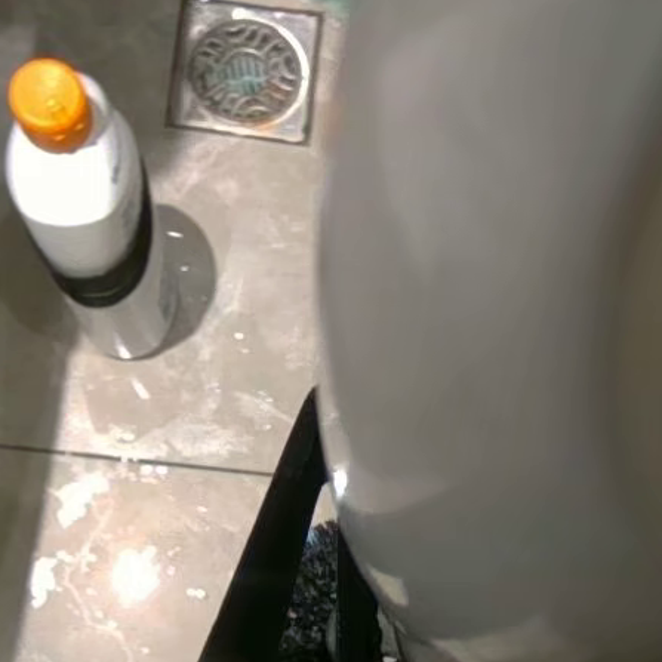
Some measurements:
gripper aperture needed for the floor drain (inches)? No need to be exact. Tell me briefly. Width-wise, the floor drain comes in at 4 inches.
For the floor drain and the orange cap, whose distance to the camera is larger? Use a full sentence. From the camera's viewpoint, the farther of the floor drain and the orange cap is the floor drain.
